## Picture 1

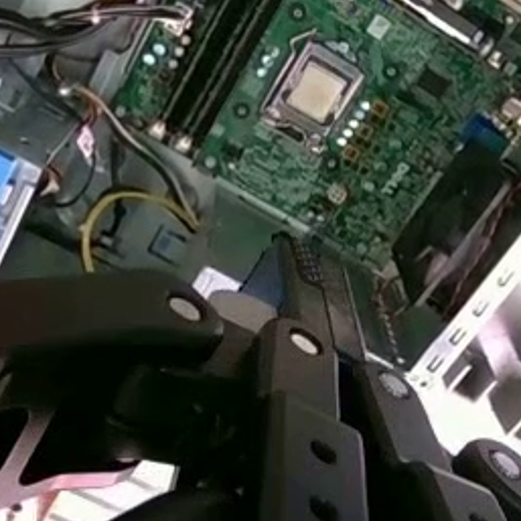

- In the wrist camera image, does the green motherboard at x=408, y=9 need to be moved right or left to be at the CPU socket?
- left
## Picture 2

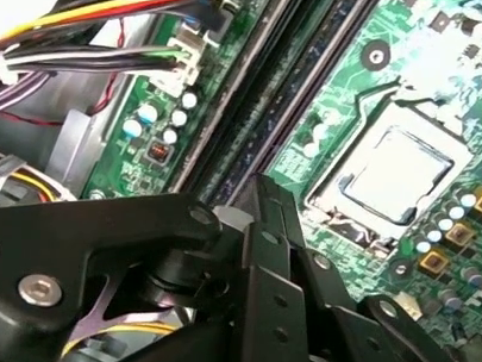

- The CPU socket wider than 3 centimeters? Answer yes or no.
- yes
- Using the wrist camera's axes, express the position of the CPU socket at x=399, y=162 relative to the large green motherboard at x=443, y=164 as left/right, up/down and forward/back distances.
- left 1.9 centimeters; up 0.1 centimeters; forward 0.1 centimeters
